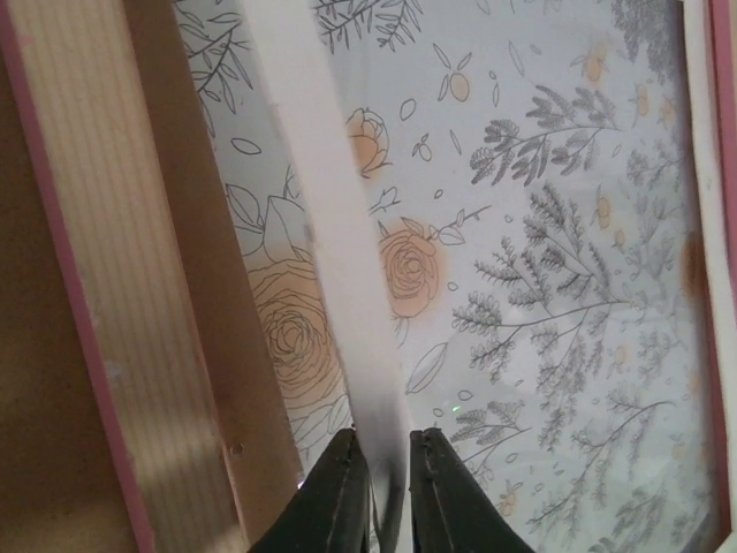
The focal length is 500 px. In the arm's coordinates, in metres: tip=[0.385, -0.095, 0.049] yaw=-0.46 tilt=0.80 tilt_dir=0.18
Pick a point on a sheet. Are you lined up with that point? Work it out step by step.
Sheet: at (515, 97)
Where the gripper would land if it went straight down: (291, 413)
Offset right in the image: about 0.092 m
Offset up in the image: about 0.099 m
Image right, in the arm's axes = (cos(yaw), sin(yaw)) = (cos(-0.46), sin(-0.46)) = (0.896, -0.444)
Image up, in the arm's axes = (-sin(yaw), cos(yaw)) = (0.444, 0.896)
Move = offset right * image right + offset up * image up = 0.092 * (0.896, -0.444) + 0.099 * (0.444, 0.896) = (0.126, 0.048) m
Goal = tip + move = (0.385, -0.095) + (0.126, 0.048) = (0.511, -0.047) m
Length of the move = sqrt(0.126^2 + 0.048^2) = 0.135 m
Lined up (within 0.02 m)? 0.135 >= 0.02, so no
